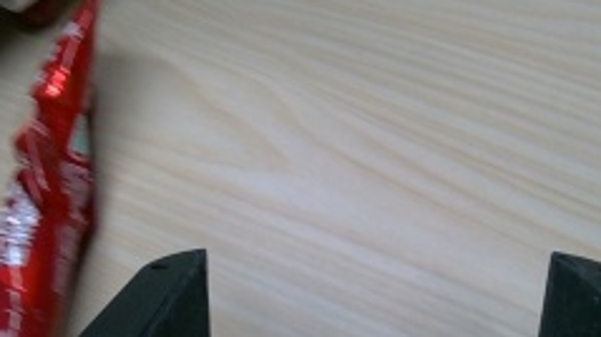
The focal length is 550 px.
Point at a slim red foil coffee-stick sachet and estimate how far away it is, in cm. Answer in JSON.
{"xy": [46, 222], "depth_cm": 13.6}
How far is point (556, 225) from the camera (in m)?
0.158
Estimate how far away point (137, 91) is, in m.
0.186
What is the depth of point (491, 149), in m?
0.174
